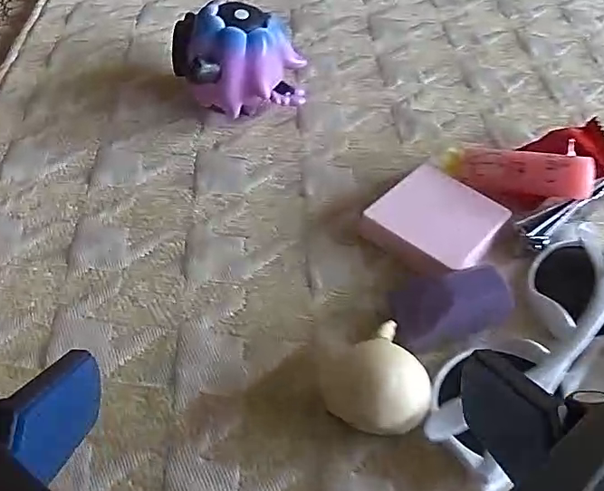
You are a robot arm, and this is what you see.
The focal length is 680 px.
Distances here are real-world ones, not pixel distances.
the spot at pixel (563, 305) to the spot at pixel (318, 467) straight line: 10.1 centimeters
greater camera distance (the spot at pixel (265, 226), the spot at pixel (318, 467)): The spot at pixel (265, 226)
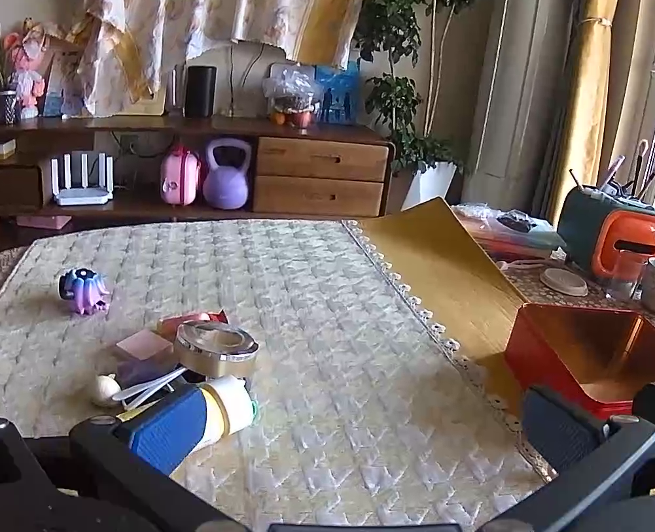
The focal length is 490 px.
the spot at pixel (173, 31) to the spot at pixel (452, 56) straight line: 115.8 centimeters
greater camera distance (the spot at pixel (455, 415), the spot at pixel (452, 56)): The spot at pixel (452, 56)
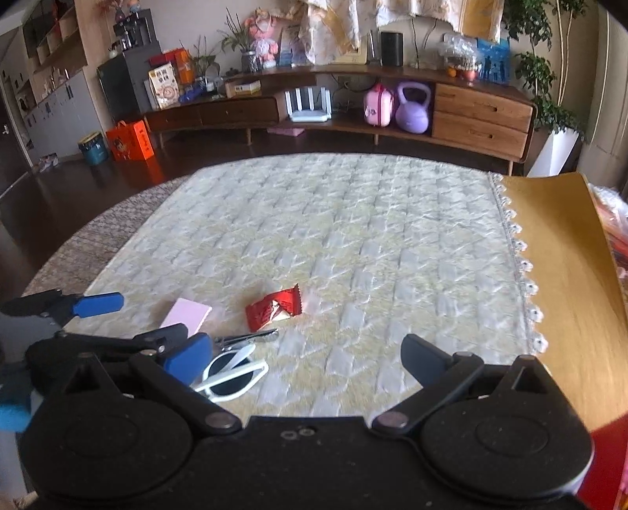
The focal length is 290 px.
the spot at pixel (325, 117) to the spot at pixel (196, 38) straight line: 123.5 centimeters
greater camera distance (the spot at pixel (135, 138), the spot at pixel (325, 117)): The spot at pixel (135, 138)
